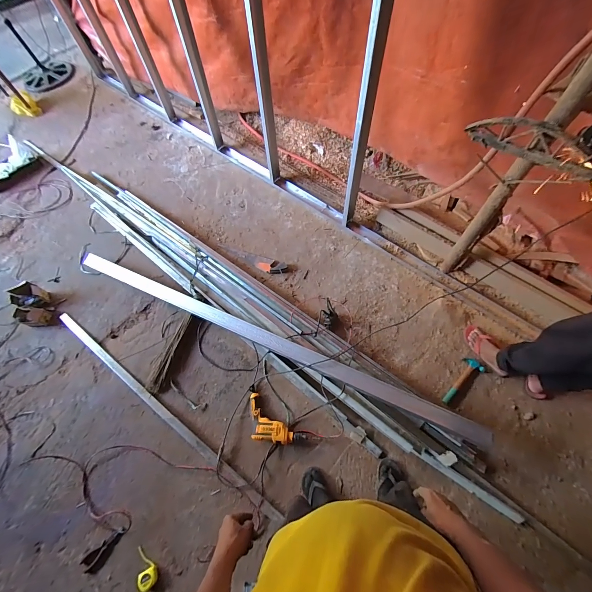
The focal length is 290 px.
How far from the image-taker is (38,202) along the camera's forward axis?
6.762ft

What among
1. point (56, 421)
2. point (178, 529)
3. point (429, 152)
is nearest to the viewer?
point (178, 529)

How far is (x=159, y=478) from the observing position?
1234 millimetres

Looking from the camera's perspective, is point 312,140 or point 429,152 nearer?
point 429,152

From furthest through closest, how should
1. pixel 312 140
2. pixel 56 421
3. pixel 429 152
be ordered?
1. pixel 312 140
2. pixel 429 152
3. pixel 56 421

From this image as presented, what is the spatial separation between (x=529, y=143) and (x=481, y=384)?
40.52 inches

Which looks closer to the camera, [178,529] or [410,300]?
[178,529]

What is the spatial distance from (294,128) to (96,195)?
4.870ft

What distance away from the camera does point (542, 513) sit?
1.147 m

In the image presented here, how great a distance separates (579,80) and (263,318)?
1382 mm

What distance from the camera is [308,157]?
80.24 inches

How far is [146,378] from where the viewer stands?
1419mm

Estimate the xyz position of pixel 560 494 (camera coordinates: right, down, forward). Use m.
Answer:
(1.082, 0.810, 1.169)

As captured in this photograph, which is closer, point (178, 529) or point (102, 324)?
point (178, 529)

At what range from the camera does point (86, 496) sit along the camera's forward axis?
3.915 ft

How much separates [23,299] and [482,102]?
244.9cm

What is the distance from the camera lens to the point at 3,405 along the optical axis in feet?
4.533

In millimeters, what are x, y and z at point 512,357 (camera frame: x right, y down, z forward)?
(900, 256, 1190)

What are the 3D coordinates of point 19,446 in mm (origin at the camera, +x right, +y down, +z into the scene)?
(-1261, 687, 1304)

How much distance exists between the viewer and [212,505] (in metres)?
1.180

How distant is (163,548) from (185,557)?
0.098 m

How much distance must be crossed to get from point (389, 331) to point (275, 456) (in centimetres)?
81.3

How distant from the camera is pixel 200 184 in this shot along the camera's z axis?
6.709 feet
